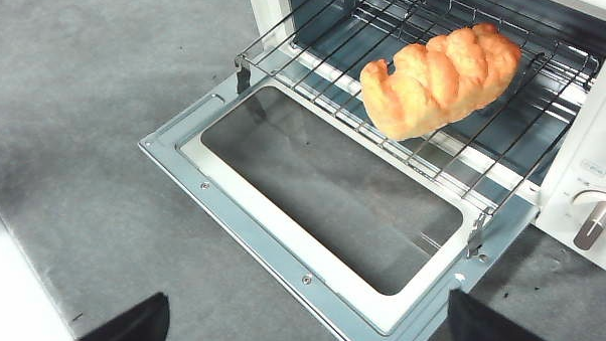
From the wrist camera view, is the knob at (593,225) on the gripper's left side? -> nope
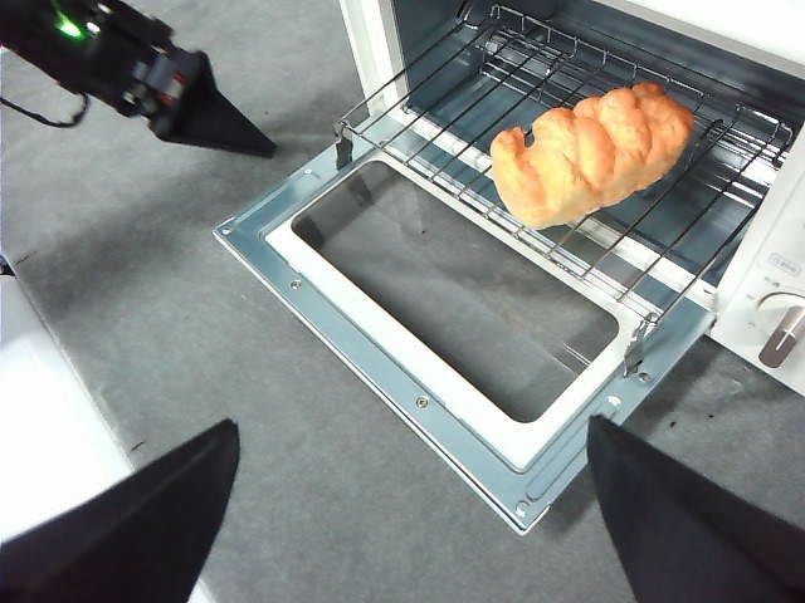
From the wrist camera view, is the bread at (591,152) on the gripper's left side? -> nope
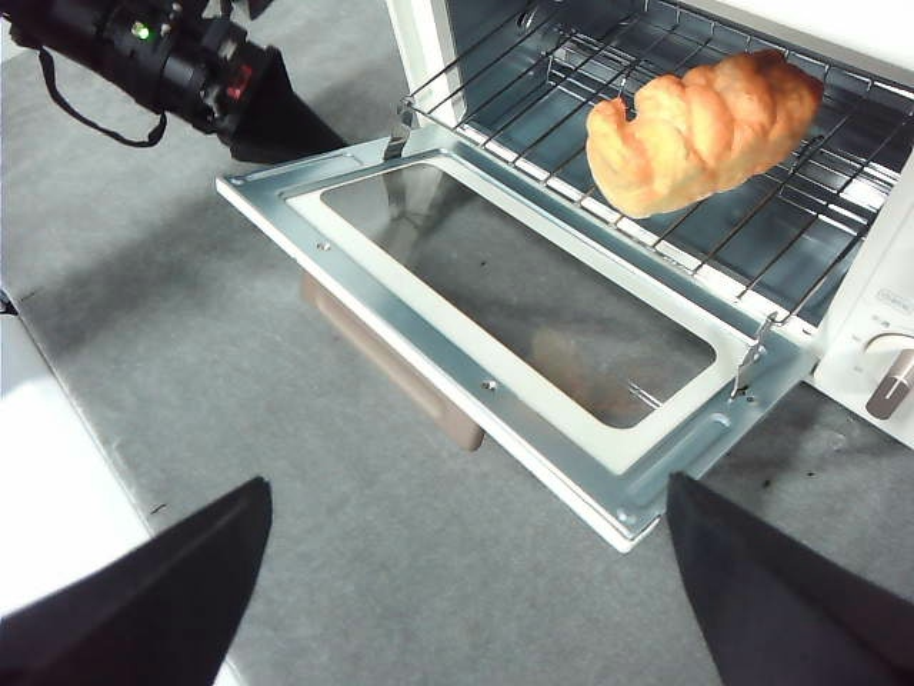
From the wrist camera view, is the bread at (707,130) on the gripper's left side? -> nope
